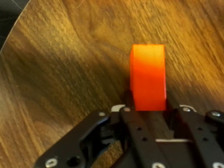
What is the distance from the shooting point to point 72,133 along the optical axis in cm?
10.0

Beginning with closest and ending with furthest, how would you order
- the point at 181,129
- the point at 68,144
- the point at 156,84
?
the point at 68,144 < the point at 181,129 < the point at 156,84

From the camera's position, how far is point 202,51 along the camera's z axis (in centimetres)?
19.5

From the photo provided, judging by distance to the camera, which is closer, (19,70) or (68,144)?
(68,144)

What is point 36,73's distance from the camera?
174 millimetres

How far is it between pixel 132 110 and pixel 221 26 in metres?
0.164

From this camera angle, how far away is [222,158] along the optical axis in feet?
0.237

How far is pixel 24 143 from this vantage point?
163 mm

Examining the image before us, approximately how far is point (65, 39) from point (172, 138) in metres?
0.154

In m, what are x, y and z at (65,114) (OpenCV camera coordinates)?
(-0.046, 0.030, 0.170)

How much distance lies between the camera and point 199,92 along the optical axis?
18.6 cm

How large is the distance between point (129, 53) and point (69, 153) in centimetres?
12.8

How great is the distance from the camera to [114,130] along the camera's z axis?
119 millimetres

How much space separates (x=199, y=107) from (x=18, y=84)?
19.0cm

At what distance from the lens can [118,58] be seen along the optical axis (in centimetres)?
18.4

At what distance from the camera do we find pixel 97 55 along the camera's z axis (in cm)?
18.3

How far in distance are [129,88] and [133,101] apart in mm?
39

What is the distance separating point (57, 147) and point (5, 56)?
0.132 meters

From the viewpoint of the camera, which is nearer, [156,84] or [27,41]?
[156,84]

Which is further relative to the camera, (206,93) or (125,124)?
(206,93)

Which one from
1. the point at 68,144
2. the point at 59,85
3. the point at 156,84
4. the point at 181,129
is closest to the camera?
the point at 68,144

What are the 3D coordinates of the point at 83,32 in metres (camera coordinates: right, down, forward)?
(-0.031, -0.055, 0.186)

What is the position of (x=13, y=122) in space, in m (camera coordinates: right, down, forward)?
(-0.094, 0.037, 0.165)
